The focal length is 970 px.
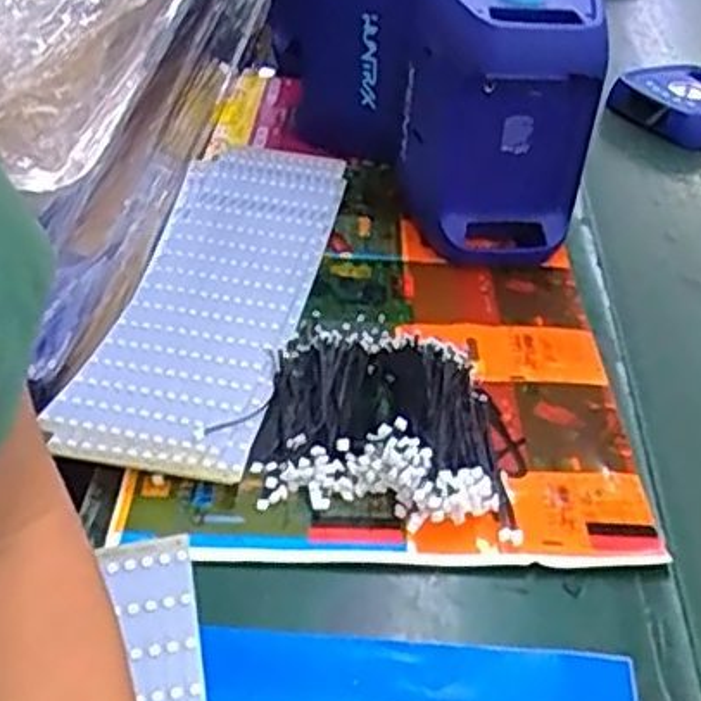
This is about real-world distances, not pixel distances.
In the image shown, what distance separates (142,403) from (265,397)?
8.9cm

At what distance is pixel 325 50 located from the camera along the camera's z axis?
3.262ft

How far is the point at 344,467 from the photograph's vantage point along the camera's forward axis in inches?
26.32

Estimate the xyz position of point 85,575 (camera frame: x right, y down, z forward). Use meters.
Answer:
(-0.097, 0.083, 0.368)

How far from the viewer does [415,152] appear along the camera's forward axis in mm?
857

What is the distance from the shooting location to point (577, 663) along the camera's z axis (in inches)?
22.11

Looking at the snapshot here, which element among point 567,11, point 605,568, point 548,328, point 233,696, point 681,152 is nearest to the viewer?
point 233,696

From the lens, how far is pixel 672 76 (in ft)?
3.653

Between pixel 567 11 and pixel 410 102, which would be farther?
pixel 410 102

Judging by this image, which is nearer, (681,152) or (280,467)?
(280,467)

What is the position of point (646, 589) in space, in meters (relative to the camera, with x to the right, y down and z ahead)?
(0.191, 0.154, 0.616)

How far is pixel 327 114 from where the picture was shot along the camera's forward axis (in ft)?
3.446

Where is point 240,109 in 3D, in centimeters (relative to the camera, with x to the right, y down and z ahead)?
(-12.2, -27.0, 108.8)

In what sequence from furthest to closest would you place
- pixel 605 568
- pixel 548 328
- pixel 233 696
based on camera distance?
pixel 548 328 → pixel 605 568 → pixel 233 696

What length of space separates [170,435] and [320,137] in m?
0.507

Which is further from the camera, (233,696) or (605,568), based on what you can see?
(605,568)

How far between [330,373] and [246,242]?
0.652 feet

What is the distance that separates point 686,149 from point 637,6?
43.0 cm

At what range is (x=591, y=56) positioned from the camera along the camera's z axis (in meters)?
0.743

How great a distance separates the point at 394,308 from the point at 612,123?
45.5 centimetres

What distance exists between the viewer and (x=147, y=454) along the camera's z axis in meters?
0.661

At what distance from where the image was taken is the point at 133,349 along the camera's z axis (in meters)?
0.759

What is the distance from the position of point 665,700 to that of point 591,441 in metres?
0.217
